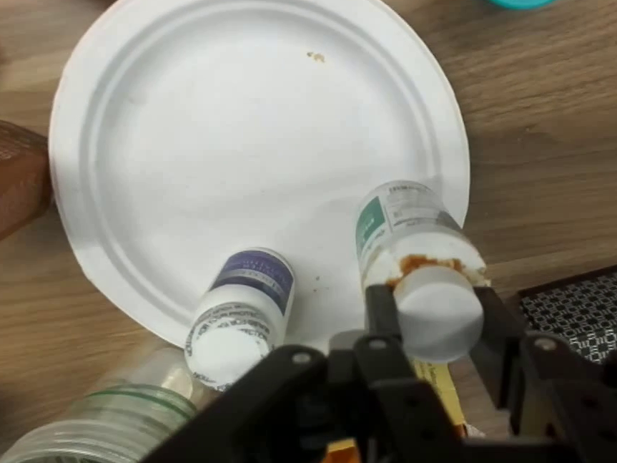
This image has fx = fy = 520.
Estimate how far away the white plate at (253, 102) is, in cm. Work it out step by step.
True size ≈ 21.5 cm
Edges: (53, 169), (468, 169)
Size in pixels = 468 - 53 = 415 px
Distance = focal length * true size / size in pixels = 520 * 21.5 / 415 = 26.9 cm
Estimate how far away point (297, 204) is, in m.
0.298
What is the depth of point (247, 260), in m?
0.286
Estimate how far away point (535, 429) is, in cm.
11.2
